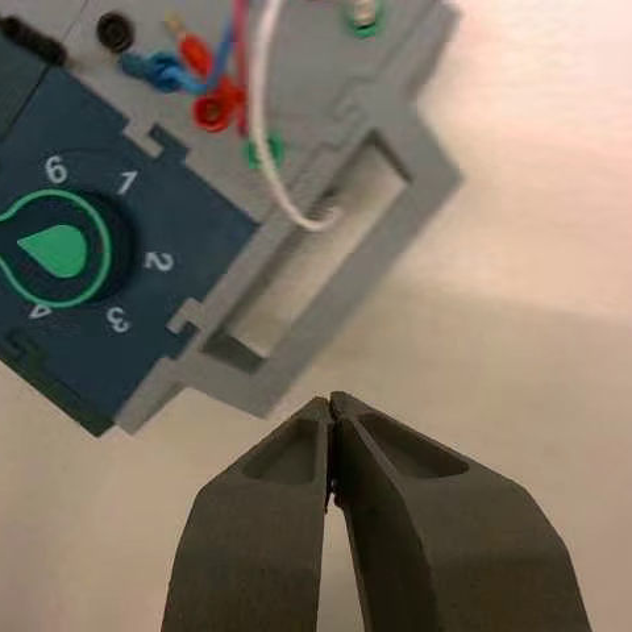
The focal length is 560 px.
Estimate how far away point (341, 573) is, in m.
0.32
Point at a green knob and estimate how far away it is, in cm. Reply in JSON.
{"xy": [53, 250], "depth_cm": 19.5}
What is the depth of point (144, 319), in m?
0.22
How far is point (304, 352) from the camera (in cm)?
21.0
